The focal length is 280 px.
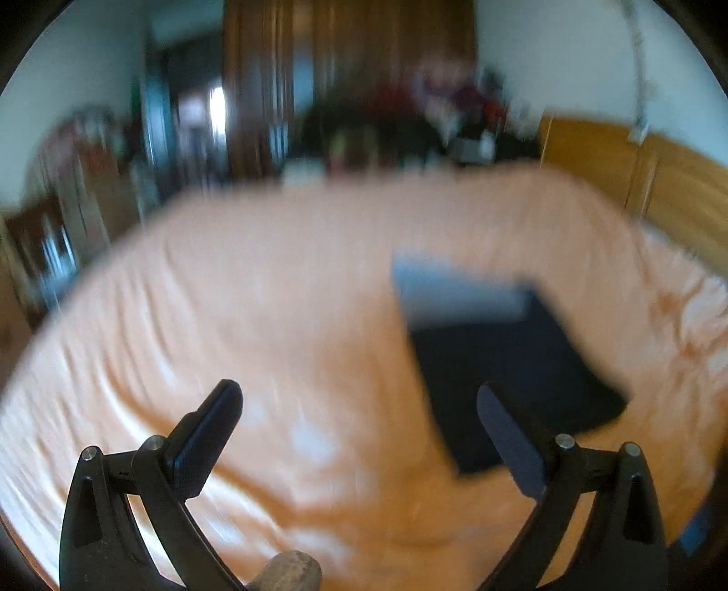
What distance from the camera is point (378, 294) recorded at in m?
0.494

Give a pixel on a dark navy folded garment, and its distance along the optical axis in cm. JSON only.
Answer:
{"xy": [514, 377], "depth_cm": 31.0}

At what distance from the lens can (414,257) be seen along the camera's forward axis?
0.601m

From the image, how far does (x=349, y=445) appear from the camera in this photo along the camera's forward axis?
0.271m

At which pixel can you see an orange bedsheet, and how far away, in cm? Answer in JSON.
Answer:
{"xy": [250, 318], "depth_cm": 44.1}

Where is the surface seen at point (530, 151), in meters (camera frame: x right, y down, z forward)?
(0.917, -0.821, 1.139)

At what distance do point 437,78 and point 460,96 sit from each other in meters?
0.206

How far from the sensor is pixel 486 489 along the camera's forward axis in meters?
0.220

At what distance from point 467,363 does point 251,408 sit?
27.7 centimetres

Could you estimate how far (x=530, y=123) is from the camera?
1140mm

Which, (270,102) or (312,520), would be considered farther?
(270,102)

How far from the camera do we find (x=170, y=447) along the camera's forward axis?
6.4 centimetres

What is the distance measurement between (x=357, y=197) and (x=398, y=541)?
1016 mm

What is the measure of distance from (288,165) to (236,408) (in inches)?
66.40

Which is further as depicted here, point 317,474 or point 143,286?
point 143,286

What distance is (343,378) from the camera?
0.345 m

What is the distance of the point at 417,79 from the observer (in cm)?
136.5

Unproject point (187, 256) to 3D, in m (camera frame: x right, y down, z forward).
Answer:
(-0.460, -0.127, 0.644)

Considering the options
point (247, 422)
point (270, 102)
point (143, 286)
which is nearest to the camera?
point (247, 422)
